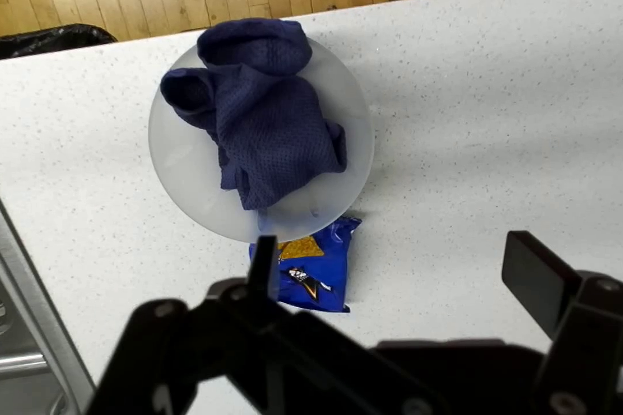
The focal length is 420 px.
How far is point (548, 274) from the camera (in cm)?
13.2
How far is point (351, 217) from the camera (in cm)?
50.7
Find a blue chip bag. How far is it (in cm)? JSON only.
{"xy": [312, 257], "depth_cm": 48.6}
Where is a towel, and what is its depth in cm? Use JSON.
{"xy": [243, 98], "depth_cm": 36.1}
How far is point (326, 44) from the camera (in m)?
0.423
